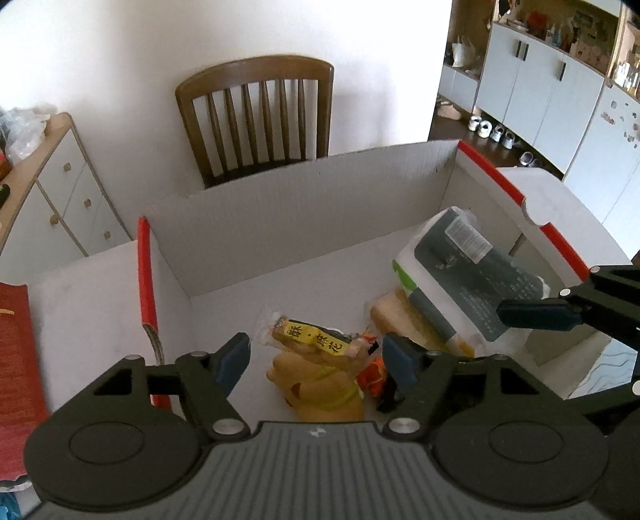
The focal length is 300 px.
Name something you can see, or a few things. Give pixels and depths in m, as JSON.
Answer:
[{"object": "white cardboard box", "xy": [304, 216], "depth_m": 0.239}, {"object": "yellow-labelled snack stick", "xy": [316, 338], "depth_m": 0.143}, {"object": "wooden chair", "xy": [269, 121], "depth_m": 0.845}, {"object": "yellow plush toy", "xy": [324, 388], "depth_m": 0.170}]

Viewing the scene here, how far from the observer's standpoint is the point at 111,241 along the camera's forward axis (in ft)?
2.58

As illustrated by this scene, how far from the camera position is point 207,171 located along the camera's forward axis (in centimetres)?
87.7

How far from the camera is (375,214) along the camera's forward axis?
0.886 ft

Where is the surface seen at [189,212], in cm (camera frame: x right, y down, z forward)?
(-8.7, -3.8, 19.0)

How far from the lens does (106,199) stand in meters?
0.81

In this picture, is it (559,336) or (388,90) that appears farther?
(388,90)

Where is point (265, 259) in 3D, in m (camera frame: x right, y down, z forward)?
(-0.044, -0.007, 0.258)

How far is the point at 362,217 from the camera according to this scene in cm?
26.7

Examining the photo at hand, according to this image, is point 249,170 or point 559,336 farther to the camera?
point 249,170

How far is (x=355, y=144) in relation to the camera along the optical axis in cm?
106.8

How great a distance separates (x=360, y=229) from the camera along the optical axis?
0.918 feet

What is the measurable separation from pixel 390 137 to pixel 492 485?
4.012 feet

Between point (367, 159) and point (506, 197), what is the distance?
12.0 cm

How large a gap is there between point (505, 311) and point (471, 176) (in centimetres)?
13.8

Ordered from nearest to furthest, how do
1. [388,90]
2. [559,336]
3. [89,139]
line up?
[559,336], [89,139], [388,90]

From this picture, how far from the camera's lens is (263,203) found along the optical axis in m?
0.21

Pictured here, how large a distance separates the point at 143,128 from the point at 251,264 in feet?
2.54
